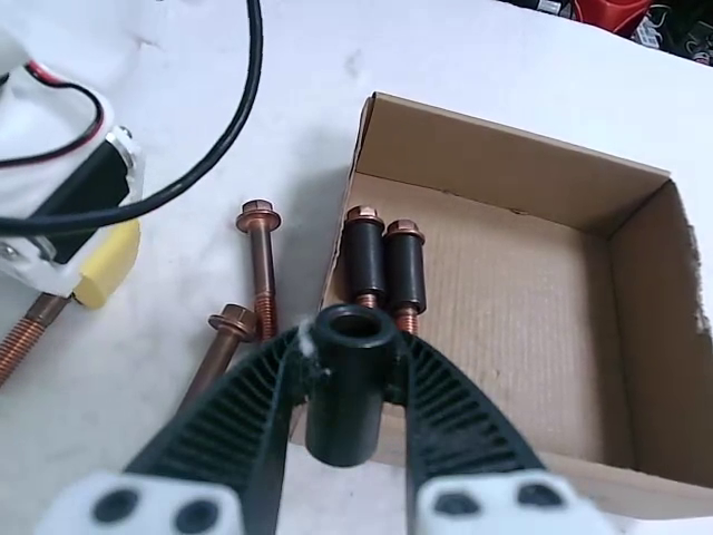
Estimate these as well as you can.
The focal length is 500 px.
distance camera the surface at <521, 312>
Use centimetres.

24.4

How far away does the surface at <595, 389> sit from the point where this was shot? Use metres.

0.230

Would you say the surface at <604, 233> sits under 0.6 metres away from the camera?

Yes

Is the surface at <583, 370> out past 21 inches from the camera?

No

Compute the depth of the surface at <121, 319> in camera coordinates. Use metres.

0.207

